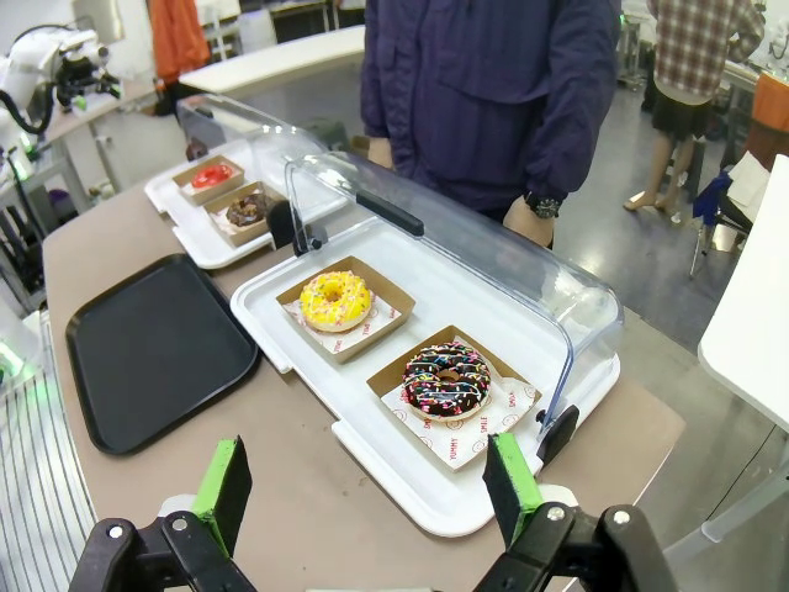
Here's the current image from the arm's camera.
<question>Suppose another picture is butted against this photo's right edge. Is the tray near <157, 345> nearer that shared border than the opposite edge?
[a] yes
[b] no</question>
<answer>b</answer>
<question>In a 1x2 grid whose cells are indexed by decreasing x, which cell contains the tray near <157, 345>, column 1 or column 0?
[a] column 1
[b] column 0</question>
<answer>a</answer>
